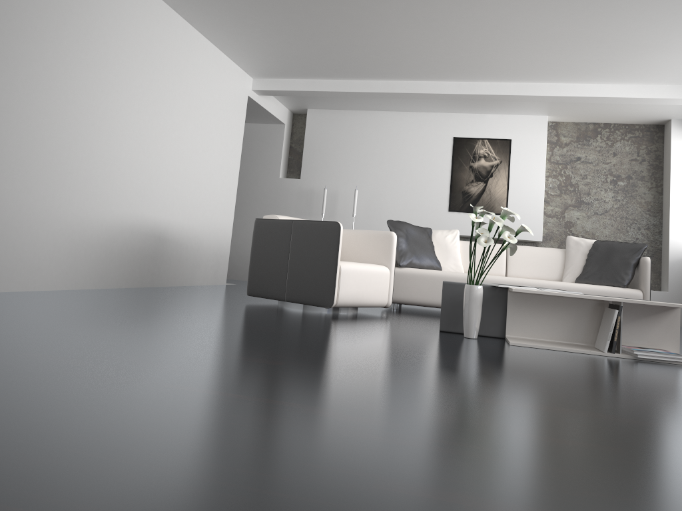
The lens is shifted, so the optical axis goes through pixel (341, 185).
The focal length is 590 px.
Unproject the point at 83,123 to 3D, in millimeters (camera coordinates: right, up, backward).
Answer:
(-1860, 447, -4236)

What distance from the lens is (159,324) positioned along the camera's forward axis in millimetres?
2797

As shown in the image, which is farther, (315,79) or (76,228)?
(315,79)

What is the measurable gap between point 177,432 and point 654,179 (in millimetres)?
7620

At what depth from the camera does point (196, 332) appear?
2644 millimetres

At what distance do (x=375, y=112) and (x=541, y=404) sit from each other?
6.56 metres

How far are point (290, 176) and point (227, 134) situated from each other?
6.95 feet

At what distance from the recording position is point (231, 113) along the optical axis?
6641mm

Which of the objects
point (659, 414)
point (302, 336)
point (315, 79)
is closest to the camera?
point (659, 414)

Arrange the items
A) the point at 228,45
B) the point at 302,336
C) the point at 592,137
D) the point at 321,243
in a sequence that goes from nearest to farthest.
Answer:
the point at 302,336 → the point at 321,243 → the point at 228,45 → the point at 592,137

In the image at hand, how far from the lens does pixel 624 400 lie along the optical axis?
1.97 m

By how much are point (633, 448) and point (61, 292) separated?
364 cm

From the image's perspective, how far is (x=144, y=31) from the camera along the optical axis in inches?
193

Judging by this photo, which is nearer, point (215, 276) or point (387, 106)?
point (215, 276)

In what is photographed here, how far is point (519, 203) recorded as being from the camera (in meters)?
7.51

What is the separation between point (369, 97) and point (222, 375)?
5537mm

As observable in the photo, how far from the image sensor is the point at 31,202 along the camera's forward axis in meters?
3.80

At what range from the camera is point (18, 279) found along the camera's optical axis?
3.72 metres

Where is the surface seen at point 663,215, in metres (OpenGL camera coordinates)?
(4.03, -0.38, -7.32)

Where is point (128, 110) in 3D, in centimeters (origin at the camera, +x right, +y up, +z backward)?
(-172, 60, -476)

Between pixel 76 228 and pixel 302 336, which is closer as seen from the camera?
pixel 302 336

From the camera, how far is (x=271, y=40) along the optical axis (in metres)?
5.85

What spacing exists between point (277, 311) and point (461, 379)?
2125mm
